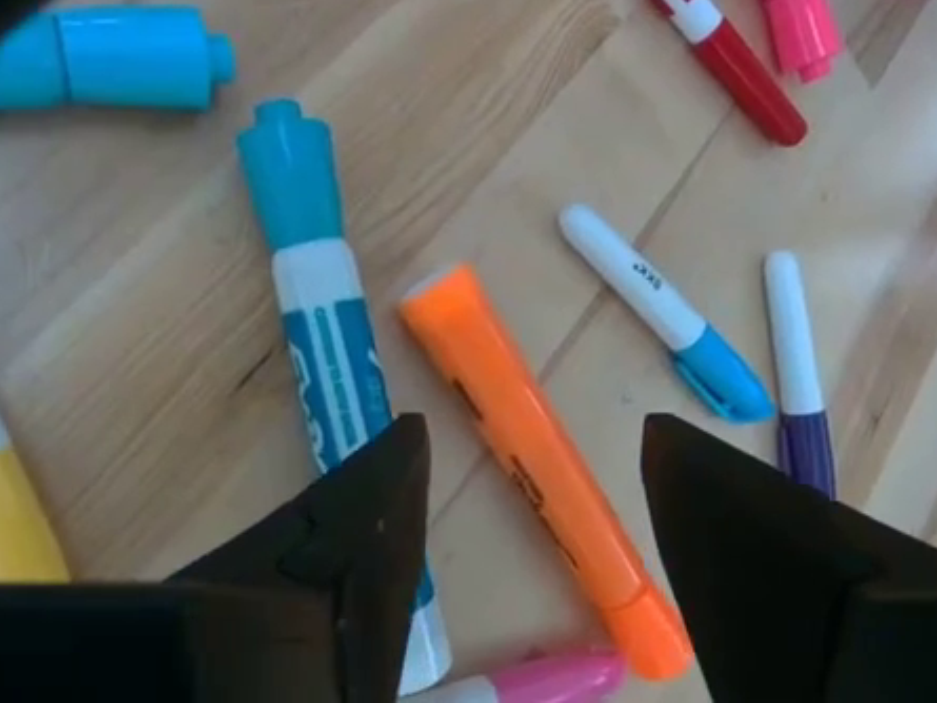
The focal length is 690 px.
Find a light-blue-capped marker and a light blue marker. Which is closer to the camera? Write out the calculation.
Light-blue-capped marker: pixel (708, 363), depth ≈ 19.1 cm
Light blue marker: pixel (104, 53), depth ≈ 11.8 cm
Comparison: 11.8 < 19.1
Answer: light blue marker
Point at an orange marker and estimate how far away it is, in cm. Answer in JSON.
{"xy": [449, 314], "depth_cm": 14.9}
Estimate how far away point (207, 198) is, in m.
0.138
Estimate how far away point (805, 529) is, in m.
0.068
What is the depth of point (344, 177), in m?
0.152
